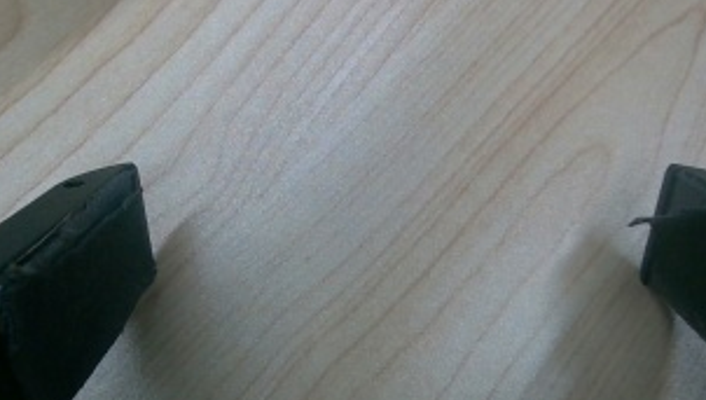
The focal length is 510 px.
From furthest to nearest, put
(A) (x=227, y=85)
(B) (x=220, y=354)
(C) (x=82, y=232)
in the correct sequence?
1. (A) (x=227, y=85)
2. (B) (x=220, y=354)
3. (C) (x=82, y=232)

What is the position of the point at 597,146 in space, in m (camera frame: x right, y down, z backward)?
(0.051, -0.011, -0.106)

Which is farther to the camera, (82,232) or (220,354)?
(220,354)

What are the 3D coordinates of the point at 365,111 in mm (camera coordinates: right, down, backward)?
(3, -19, -109)

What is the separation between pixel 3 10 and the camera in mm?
120

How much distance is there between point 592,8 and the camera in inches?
4.70

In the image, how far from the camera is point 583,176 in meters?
0.103

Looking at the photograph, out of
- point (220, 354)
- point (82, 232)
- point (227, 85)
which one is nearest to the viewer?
point (82, 232)

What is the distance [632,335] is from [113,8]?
0.433 ft

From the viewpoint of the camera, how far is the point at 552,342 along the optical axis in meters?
0.091

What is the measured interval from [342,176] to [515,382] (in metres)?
0.050

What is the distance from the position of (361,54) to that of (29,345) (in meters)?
0.084

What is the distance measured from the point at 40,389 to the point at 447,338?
6.3 centimetres

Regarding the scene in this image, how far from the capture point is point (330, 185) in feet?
0.338

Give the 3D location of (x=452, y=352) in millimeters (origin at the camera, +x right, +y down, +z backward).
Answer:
(18, 27, -91)

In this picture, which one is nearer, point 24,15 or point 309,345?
point 309,345

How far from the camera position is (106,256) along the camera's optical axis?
2.92 inches

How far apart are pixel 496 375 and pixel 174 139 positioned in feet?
0.259

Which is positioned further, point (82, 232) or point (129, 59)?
point (129, 59)

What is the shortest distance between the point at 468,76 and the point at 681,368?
7.0 centimetres

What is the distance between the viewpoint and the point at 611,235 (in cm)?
9.8

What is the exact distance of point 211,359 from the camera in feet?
0.299

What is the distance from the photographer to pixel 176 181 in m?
0.104
